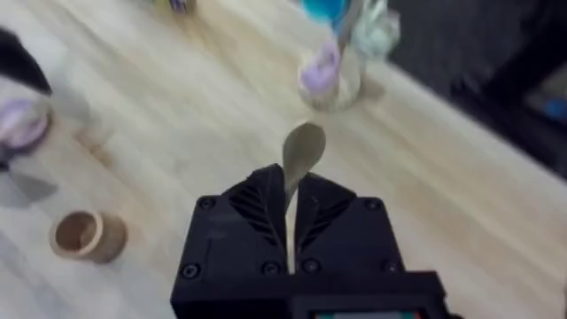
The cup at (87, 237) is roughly 0.056m across.
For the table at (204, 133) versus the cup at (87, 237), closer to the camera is the cup.
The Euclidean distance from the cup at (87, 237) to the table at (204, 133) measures 0.197m.
